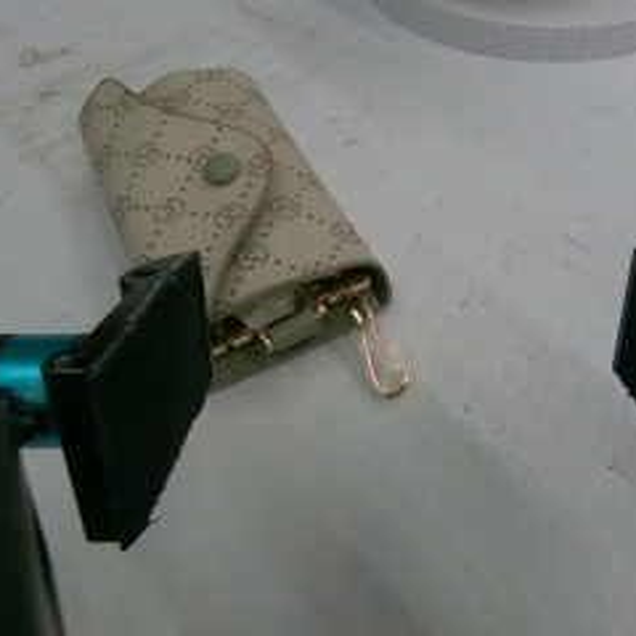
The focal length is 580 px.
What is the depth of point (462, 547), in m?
0.130
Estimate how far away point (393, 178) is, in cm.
19.8
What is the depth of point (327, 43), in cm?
24.6
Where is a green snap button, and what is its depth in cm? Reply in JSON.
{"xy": [221, 165], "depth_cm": 15.2}
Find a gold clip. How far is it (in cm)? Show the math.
Pixel: (361, 314)
Opposite edges: (352, 314), (399, 394)
Span in pixels = √((399 − 352)² + (394 − 314)²) = 93 px
Real span ≈ 2.6 cm
Distance from the camera = focal length × real span / span in pixels = 580 × 2.6 / 93 = 16.2 cm
